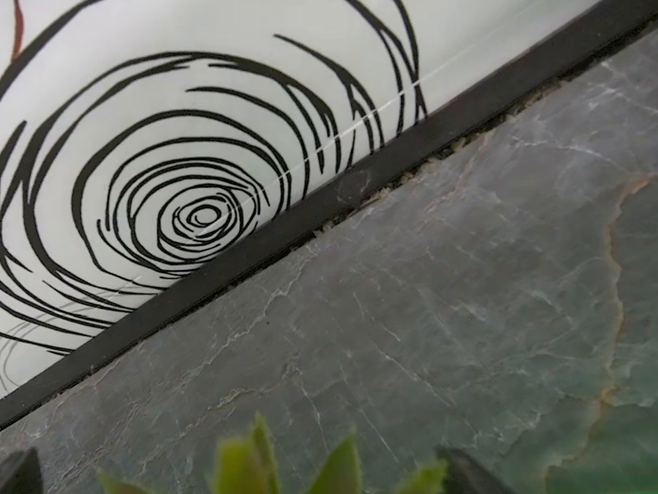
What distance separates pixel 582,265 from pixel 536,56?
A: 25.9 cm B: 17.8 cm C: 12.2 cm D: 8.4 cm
C
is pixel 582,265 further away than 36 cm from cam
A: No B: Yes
A
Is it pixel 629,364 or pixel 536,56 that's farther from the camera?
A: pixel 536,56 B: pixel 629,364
A
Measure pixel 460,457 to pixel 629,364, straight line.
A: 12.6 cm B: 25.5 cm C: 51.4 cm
A
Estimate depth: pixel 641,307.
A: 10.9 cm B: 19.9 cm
B
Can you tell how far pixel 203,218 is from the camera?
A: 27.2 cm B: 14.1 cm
A
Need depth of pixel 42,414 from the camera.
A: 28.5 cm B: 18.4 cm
A
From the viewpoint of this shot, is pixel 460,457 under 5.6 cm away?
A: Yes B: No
B
